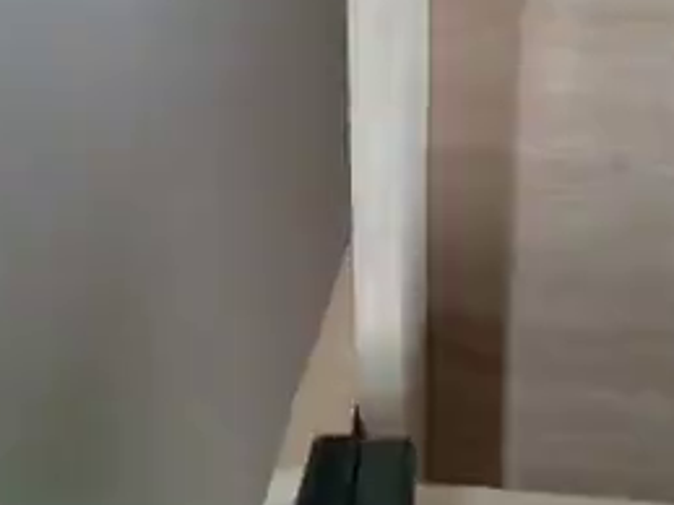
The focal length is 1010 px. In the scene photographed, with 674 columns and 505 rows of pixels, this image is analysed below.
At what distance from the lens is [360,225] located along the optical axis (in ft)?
0.496

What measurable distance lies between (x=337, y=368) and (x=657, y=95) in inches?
3.03

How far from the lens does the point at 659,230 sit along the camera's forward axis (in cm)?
17.7

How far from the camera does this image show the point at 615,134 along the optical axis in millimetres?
171

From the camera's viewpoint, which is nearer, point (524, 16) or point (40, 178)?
point (524, 16)

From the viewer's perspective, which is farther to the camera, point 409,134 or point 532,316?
point 532,316

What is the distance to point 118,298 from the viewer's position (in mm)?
408

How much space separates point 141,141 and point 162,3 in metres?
0.053

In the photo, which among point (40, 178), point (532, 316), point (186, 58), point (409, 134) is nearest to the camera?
point (409, 134)

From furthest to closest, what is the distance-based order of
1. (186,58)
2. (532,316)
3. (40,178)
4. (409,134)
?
(40,178) > (186,58) > (532,316) > (409,134)

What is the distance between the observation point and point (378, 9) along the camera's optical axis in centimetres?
13.6

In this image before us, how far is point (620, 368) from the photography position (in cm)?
18.7

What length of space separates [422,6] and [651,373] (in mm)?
83

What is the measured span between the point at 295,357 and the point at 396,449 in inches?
10.34

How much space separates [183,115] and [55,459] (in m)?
0.174

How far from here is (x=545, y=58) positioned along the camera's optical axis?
16.8 cm

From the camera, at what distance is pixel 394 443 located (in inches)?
5.81

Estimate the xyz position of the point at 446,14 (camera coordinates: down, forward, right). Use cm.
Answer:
(-4.0, 16.7, 1.8)

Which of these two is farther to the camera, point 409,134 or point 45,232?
point 45,232

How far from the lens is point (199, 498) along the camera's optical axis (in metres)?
0.449

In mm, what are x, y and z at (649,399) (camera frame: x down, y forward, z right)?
(28, 189, 59)

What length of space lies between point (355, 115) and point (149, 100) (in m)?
0.236

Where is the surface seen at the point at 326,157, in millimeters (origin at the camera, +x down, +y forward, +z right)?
(-35, 365, -3)
